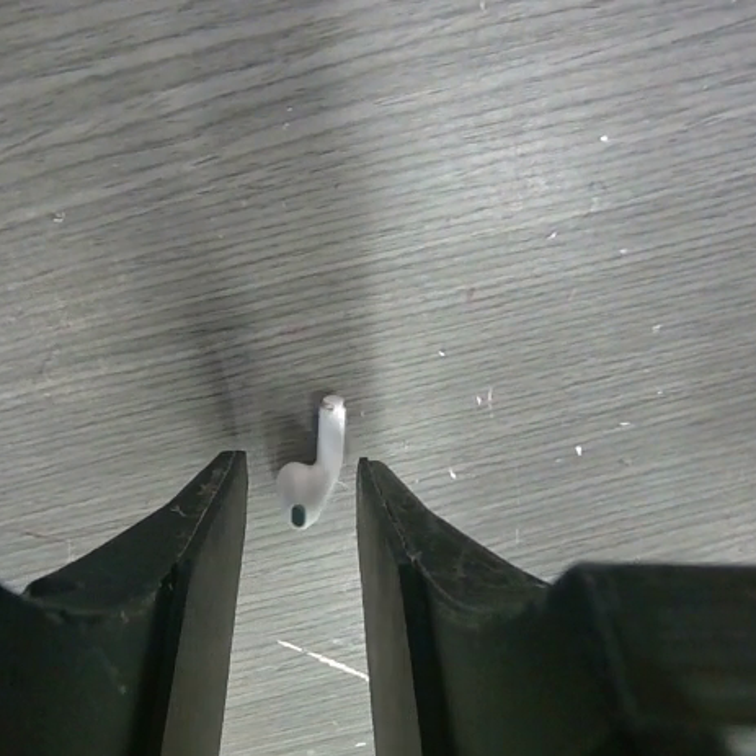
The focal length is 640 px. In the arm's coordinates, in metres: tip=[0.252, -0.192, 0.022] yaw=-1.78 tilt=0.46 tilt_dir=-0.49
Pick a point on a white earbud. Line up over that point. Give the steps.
White earbud: at (304, 485)
Where the gripper would land: (293, 446)
Offset right in the picture ≈ 0.002 m
Offset up in the picture ≈ -0.011 m
Picture right, in the arm's axes = (cos(yaw), sin(yaw)) = (cos(-1.78), sin(-1.78)) = (-0.208, -0.978)
Picture up, in the arm's axes = (-sin(yaw), cos(yaw)) = (0.978, -0.208)
Move = offset right · picture right + offset up · picture up = 0.002 · (-0.208, -0.978) + (-0.011) · (0.978, -0.208) = (-0.011, 0.000) m
Goal = tip + move = (0.252, -0.192) + (-0.011, 0.000) = (0.241, -0.192) m
Length of the move = √((-0.011)² + 0.000²) = 0.011 m
Lined up to begin with (within 0.02 m)? 0.011 < 0.02, so yes
